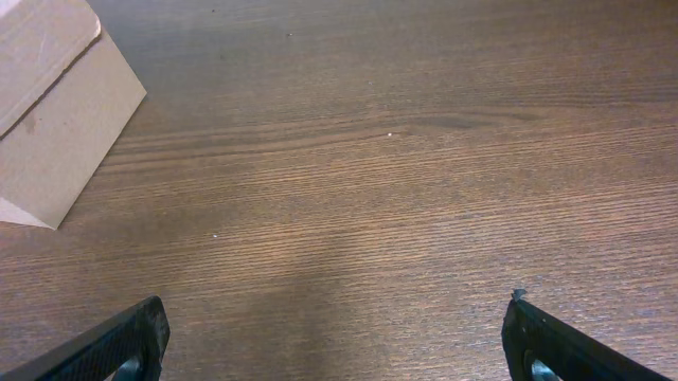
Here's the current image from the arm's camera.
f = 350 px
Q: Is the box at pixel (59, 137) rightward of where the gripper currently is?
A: No
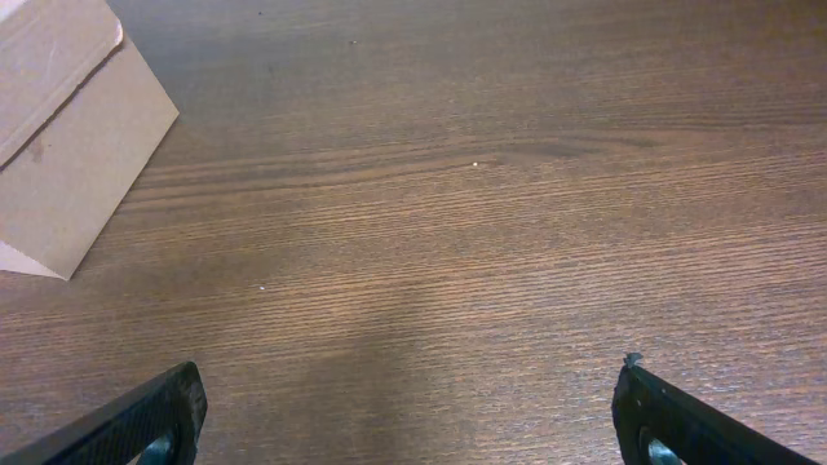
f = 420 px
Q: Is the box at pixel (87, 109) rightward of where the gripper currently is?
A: No
